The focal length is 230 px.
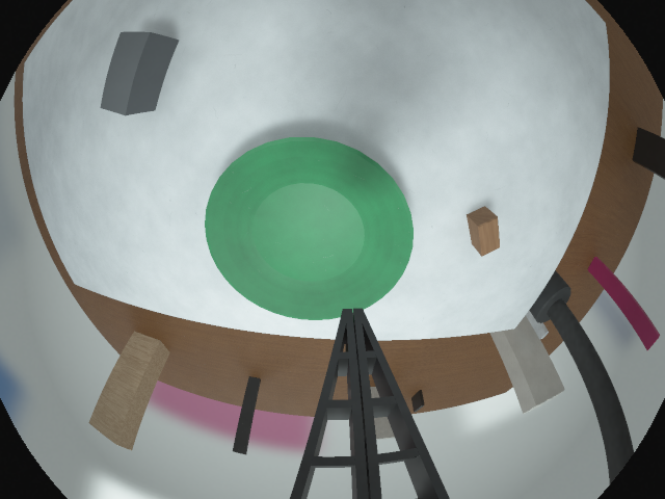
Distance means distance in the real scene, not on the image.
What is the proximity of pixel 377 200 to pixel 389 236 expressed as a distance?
0.036 m

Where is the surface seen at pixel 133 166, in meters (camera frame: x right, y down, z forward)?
(-0.213, -0.089, 0.165)

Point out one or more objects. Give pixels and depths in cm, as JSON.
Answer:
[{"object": "plate", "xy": [309, 228], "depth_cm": 20.1}, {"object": "block", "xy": [483, 231], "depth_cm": 17.3}]

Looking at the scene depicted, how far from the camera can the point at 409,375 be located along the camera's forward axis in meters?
2.360

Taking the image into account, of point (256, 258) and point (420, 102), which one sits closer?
point (420, 102)

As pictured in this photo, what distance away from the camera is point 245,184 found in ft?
0.551

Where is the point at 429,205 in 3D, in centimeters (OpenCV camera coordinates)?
(8.8, -4.0, 19.0)

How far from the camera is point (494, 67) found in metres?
0.112

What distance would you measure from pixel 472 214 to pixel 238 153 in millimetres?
218

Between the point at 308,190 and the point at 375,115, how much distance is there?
3.21 inches

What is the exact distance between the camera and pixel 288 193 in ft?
0.602

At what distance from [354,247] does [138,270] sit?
12.20 inches

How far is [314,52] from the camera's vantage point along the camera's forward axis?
12.2 cm

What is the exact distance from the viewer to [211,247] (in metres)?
0.191

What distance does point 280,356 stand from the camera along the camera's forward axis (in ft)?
6.867

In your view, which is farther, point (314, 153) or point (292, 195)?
point (292, 195)

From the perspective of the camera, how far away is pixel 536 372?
0.715 meters

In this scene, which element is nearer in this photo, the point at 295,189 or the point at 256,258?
the point at 295,189
